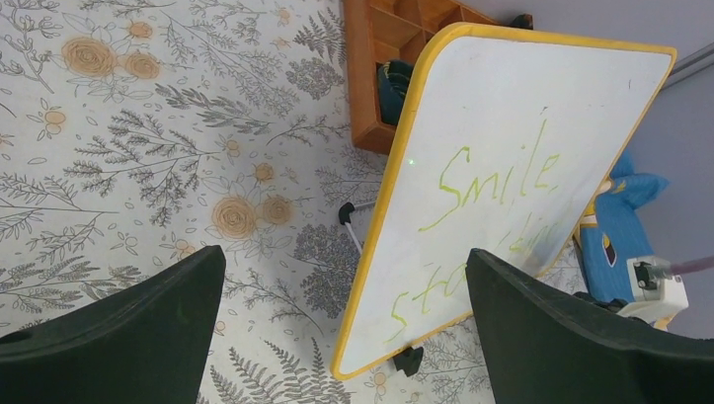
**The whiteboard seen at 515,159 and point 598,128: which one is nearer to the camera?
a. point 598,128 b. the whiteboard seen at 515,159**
b.

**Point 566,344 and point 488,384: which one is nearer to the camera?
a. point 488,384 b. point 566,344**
b.

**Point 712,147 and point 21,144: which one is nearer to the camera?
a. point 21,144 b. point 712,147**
a.

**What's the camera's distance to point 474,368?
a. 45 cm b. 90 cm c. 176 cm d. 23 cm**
a.

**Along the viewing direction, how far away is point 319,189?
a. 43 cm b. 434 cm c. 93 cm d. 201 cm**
a.

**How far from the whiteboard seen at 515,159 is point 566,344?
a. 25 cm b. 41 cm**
a.

